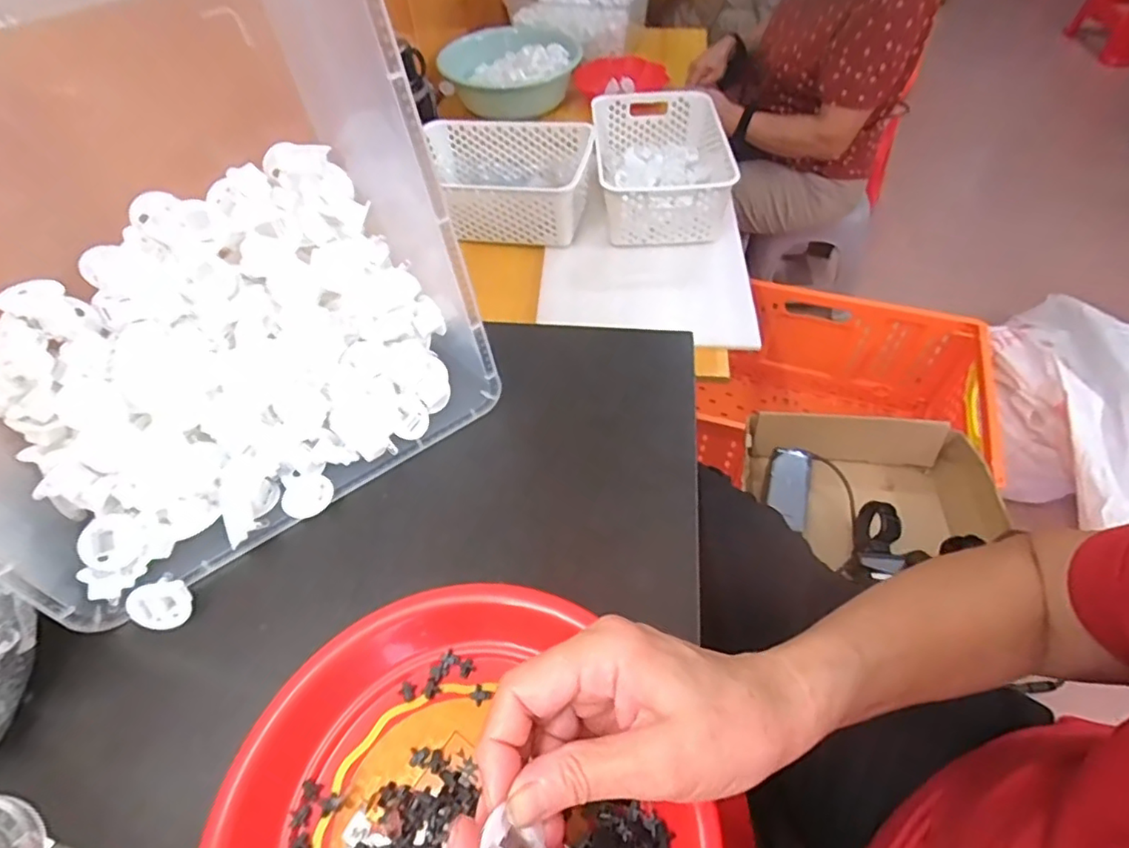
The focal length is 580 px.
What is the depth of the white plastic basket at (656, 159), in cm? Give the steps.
Edges: (665, 91), (665, 246)
Physical size ~ 26.3 cm
Apparent size = 246 - 91 = 155 px
Distance = focal length * physical size / apparent size = 580 * 26.3 / 155 = 98.4 cm
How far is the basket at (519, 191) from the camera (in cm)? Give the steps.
Edges: (425, 139), (594, 139)
Physical size ~ 28.5 cm
Apparent size = 594 - 425 = 169 px
Distance = focal length * physical size / apparent size = 580 * 28.5 / 169 = 97.8 cm
